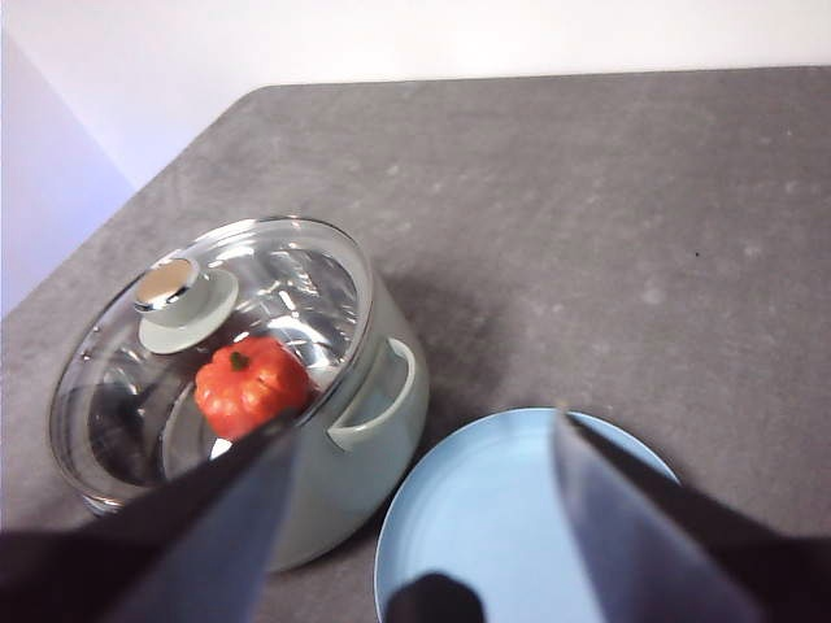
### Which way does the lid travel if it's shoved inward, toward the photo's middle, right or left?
right

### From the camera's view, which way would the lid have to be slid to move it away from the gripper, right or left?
left

